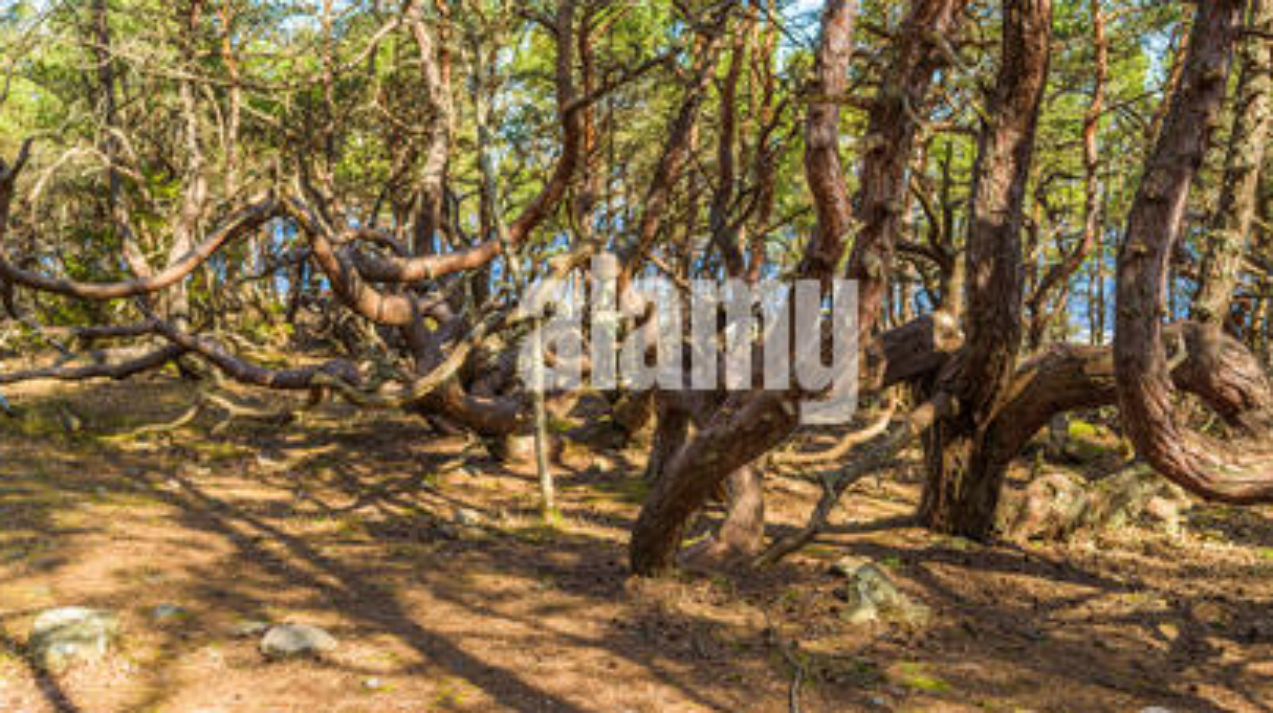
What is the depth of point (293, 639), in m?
4.285
